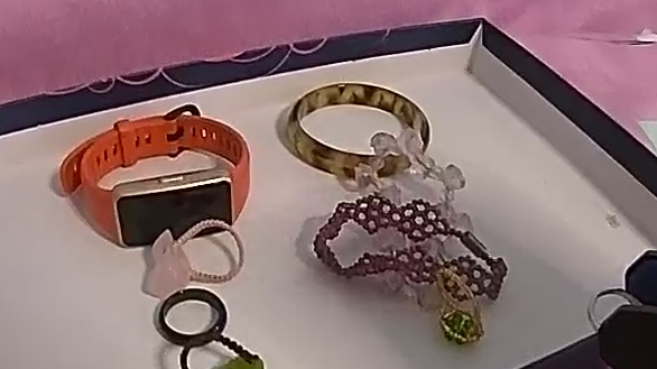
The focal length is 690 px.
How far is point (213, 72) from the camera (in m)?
0.290
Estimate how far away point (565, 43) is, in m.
0.394
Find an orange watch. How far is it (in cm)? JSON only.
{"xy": [137, 211], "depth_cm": 23.0}
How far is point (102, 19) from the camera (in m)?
0.324
